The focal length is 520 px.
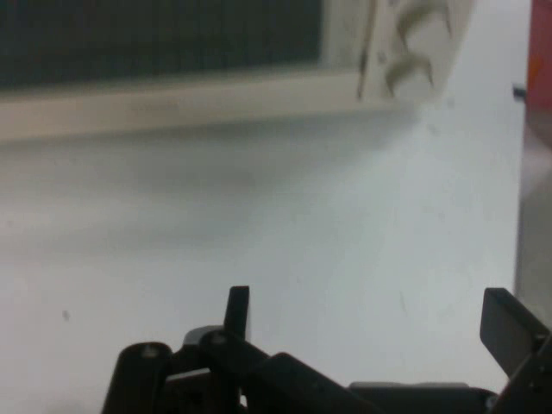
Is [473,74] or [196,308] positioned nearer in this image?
[196,308]

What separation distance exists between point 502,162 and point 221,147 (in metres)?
0.277

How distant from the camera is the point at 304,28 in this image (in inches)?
20.87

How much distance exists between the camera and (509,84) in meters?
0.548

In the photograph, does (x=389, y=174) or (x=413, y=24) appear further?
(x=389, y=174)

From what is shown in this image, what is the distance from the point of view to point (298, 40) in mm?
524

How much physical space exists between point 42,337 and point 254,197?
0.740 feet

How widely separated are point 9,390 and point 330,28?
1.337 ft

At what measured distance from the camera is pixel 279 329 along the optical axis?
0.459 meters

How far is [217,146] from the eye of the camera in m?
0.532

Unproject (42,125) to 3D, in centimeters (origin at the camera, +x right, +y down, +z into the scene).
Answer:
(-23.3, -8.1, 52.4)

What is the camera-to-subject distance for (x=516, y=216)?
19.21 inches

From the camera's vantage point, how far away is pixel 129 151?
53.4 cm

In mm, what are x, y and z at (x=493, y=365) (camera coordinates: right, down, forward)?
(180, 132, 438)

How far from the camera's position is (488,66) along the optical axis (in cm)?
55.9

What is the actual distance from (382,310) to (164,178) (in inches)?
9.63

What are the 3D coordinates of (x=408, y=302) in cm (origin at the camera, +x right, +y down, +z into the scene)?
(11.6, 8.4, 46.0)

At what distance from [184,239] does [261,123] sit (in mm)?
145

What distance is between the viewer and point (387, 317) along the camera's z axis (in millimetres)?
458

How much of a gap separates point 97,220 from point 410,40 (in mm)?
330

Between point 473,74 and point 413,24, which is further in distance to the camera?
point 473,74
